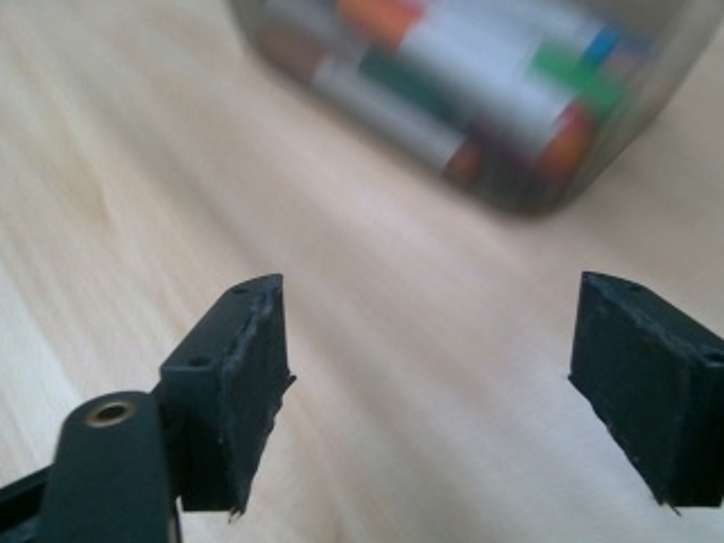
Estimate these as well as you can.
Can you tell how far the box near (498, 102) is from the camera? Round it. Don't use digits. Seventeen centimetres.
Estimate the distance between the camera and the spot at (227, 245). Round it. Don't use digits. Twenty centimetres.
Given 30 centimetres, is the spot at (557, 326) nearer the camera than that? Answer yes or no. Yes.
Tell me how far into the scene the spot at (329, 73) sits, measured from the camera. Round it. Don't use digits. Twenty-two centimetres.
Say the depth of the spot at (136, 195). Round it. Don't use digits. Twenty-one centimetres.
